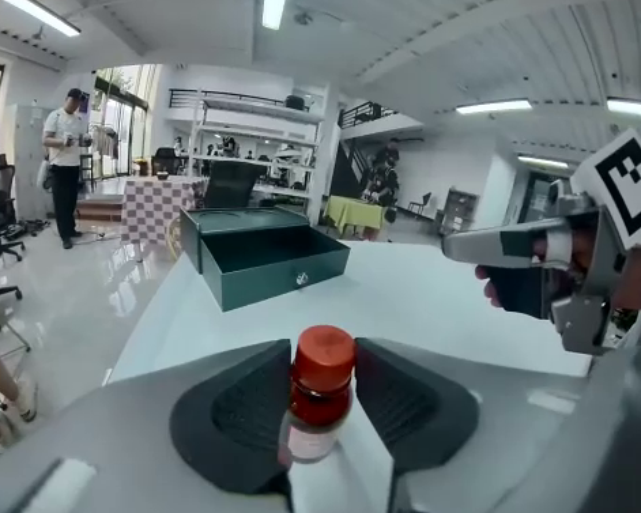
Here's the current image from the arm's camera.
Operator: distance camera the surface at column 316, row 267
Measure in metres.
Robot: around 0.345 metres
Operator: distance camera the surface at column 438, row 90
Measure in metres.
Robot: around 2.666 metres
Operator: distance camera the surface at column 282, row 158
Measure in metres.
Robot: around 3.021 metres
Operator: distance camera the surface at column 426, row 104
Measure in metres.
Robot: around 3.342 metres
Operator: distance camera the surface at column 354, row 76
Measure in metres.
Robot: around 2.975 metres
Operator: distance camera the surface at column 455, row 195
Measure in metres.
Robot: around 4.589 metres
